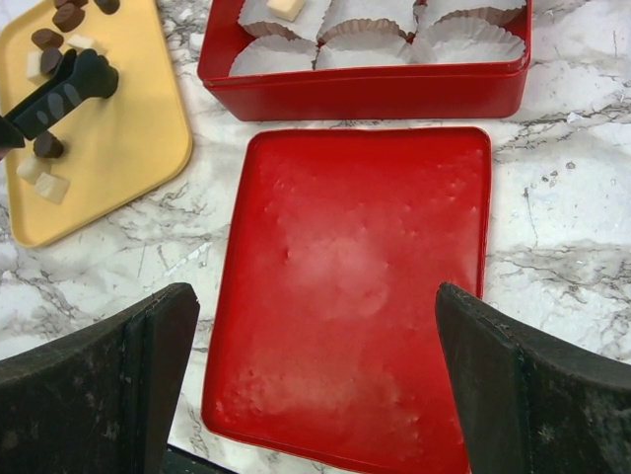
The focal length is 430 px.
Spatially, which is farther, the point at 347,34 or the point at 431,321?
the point at 347,34

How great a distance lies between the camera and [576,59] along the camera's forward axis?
31.1 centimetres

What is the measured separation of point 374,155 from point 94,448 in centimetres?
29.4

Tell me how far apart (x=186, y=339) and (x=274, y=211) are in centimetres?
22.7

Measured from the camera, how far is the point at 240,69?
0.393 metres

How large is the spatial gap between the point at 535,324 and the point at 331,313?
0.467 feet

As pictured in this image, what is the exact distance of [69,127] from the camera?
1.548 feet

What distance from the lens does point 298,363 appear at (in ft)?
1.068

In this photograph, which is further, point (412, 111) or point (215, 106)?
point (215, 106)

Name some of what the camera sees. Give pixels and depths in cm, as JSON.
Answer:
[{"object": "red box", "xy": [372, 94], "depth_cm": 31.6}, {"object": "red lid", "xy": [352, 286], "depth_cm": 32.5}]

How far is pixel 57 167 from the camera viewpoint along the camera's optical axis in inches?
18.19

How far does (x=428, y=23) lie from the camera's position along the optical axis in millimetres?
334

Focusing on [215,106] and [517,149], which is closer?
[517,149]

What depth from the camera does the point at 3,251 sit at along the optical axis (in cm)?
46.4

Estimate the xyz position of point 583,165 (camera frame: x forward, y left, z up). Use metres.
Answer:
(0.292, -0.188, 0.050)

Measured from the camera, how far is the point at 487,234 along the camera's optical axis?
302 mm

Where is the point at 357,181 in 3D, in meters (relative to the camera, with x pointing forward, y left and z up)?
(0.344, -0.034, 0.045)

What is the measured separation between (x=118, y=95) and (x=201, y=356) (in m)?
0.293
